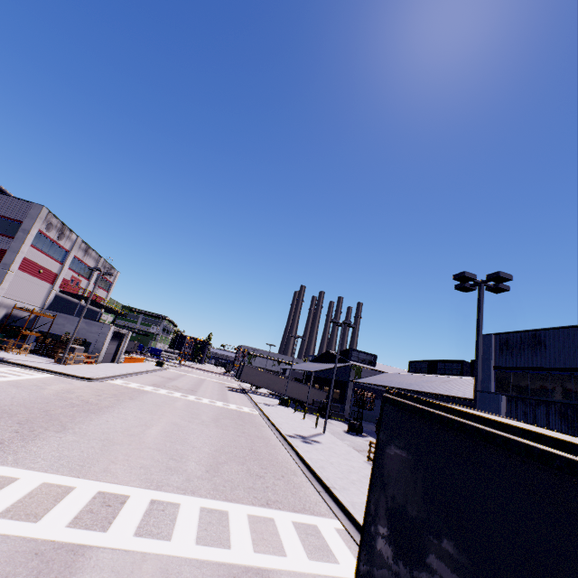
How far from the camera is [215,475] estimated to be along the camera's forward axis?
10.9m

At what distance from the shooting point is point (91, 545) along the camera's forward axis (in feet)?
19.4

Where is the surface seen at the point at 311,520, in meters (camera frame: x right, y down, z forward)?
(0.70, 7.37, 9.20)

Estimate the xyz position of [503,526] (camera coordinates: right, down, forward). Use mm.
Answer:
(1761, 1947, 2373)

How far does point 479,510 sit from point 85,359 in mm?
38604

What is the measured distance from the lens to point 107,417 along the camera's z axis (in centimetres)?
1510

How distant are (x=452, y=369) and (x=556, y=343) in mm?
22358

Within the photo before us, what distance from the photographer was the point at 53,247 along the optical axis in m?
34.4

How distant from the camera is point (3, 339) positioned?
1088 inches

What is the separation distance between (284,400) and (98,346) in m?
24.5

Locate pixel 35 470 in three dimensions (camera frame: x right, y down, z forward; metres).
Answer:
(-7.19, 5.17, 8.20)

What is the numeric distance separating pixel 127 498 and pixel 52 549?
2.53 m

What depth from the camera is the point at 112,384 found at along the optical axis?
25594mm

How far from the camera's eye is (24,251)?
29.8m

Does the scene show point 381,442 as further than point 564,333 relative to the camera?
No

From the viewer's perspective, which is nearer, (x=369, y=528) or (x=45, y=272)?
(x=369, y=528)

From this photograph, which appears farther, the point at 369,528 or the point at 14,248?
the point at 14,248

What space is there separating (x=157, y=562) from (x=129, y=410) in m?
14.0

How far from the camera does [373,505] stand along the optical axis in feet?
13.2

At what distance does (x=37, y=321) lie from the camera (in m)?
34.9

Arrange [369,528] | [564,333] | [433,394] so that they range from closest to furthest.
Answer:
[369,528] < [564,333] < [433,394]

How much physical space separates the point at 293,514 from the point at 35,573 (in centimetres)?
671

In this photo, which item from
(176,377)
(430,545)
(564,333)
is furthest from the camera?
(176,377)
